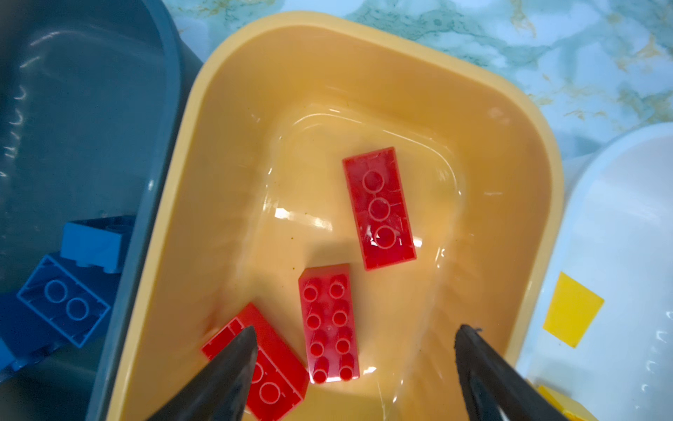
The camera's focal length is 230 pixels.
To reach the horizontal middle of the picture, the teal container @ x=99, y=67 must slide right.
Since the orange-yellow container @ x=314, y=89 won't move, the teal container @ x=99, y=67 must go to the right in the image to meet it.
